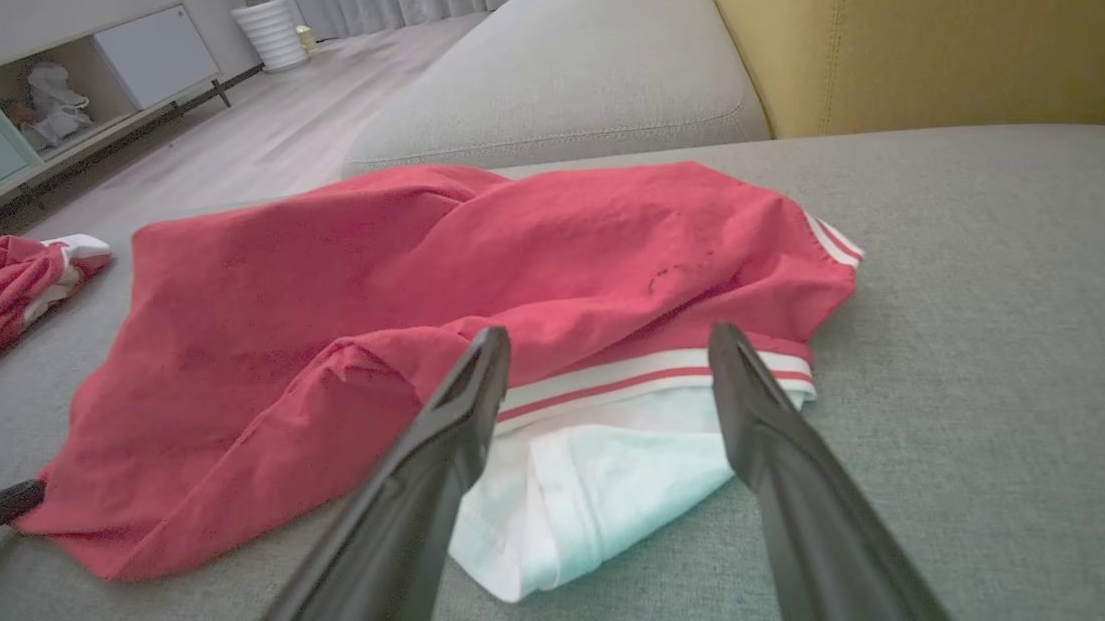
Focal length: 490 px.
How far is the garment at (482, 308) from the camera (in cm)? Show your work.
Physical size ≈ 32.4 cm
Edge pixels: (69, 425), (809, 216)
Size in the image = √((809 - 69)² + (425 - 216)²) = 769 px
Depth = focal length · physical size / size in the image = 490 · 32.4 / 769 = 20.6 cm
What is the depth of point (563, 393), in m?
0.212
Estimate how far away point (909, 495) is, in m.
0.166
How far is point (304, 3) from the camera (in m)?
3.507
